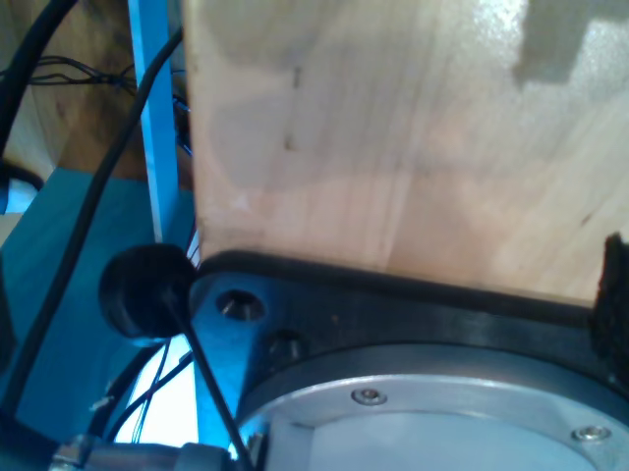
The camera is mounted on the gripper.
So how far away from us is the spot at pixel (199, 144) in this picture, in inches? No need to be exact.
around 5 inches
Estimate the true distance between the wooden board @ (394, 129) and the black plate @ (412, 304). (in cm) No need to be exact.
around 4 centimeters
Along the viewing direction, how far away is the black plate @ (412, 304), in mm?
around 133 millimeters
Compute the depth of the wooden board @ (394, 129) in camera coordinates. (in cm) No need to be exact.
around 11 centimeters
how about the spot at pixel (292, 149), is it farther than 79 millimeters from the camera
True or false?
true
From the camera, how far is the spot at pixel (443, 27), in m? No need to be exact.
around 0.09 meters
